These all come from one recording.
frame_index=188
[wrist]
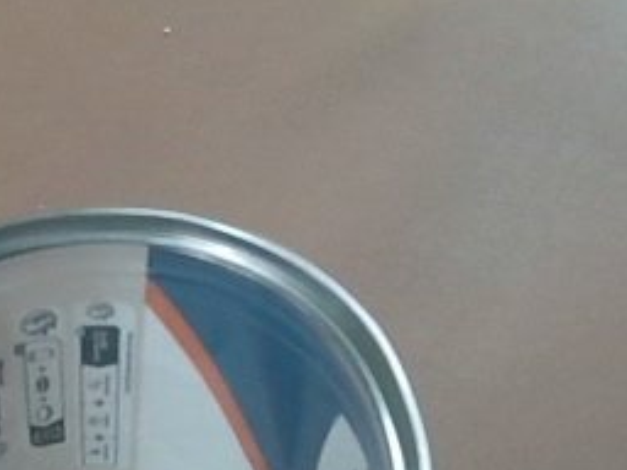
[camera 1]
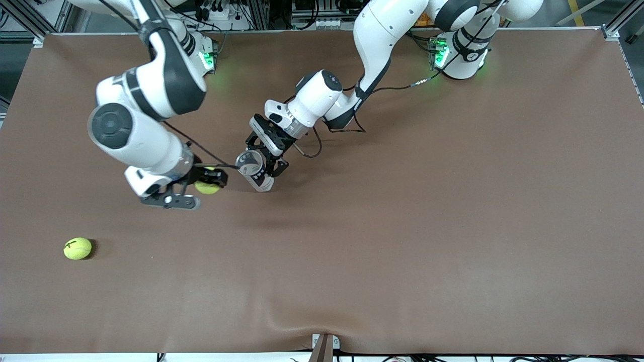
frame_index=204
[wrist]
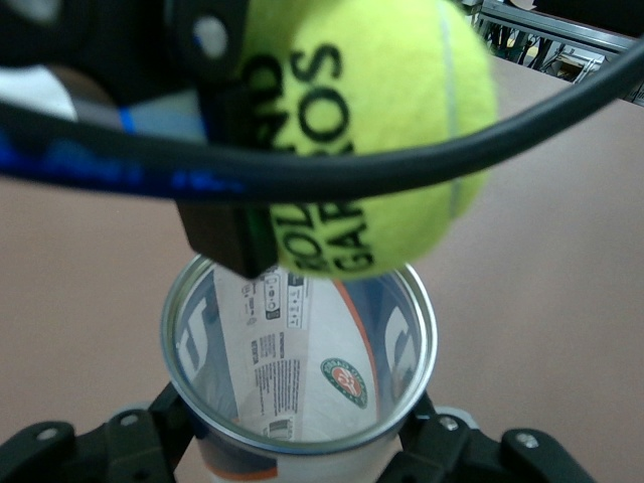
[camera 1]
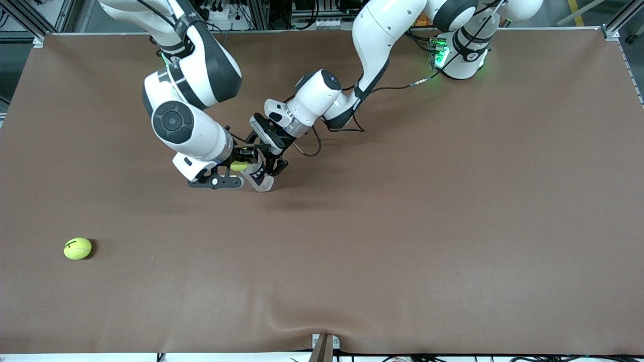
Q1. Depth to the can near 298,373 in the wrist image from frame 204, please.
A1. Close to 18.3 centimetres.

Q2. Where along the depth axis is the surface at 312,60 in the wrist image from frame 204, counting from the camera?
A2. The surface at 312,60 in the wrist image from frame 204 sits about 6.6 centimetres away.

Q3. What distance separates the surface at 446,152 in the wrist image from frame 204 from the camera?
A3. Estimated at 6.3 centimetres.

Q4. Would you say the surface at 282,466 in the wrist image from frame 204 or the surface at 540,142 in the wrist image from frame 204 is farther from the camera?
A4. That's the surface at 282,466 in the wrist image from frame 204.

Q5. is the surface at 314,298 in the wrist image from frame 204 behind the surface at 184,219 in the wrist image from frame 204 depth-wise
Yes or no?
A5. Yes.

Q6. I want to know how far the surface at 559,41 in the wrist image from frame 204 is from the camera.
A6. Looks like 135.4 centimetres.

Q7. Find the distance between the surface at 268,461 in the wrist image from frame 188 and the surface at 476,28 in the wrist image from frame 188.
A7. Around 49.7 centimetres.

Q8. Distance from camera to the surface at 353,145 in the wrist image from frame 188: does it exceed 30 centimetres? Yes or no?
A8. Yes.

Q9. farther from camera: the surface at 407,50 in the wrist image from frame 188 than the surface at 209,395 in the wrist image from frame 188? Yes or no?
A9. Yes.

